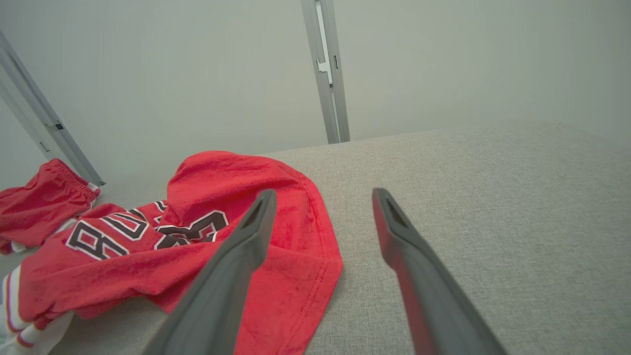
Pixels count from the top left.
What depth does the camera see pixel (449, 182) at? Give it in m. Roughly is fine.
About 0.30 m
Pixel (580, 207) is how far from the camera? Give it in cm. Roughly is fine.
About 23 cm
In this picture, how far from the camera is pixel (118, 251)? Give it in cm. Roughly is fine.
About 23 cm
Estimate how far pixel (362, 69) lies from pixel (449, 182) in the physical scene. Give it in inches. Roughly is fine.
About 19 in
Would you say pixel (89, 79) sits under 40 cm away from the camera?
No
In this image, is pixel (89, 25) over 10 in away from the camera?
Yes
